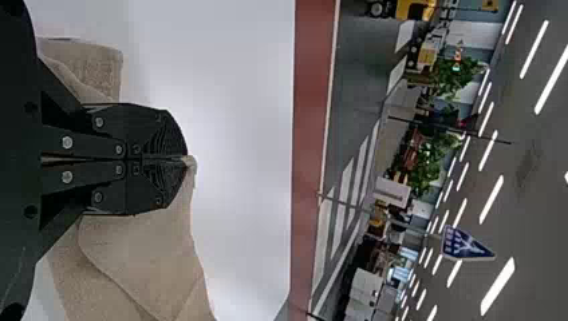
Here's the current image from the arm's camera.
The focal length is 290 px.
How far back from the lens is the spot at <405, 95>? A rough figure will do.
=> Close to 872cm.
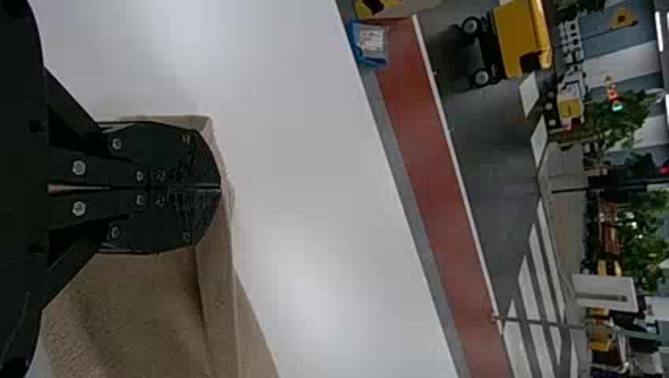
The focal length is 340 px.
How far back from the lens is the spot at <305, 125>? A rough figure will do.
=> Close to 42cm.
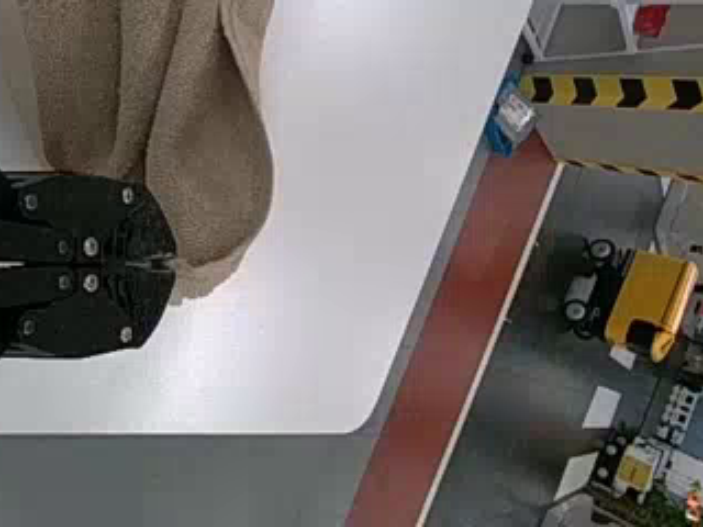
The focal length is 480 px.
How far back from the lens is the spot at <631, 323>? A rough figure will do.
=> Close to 355cm.
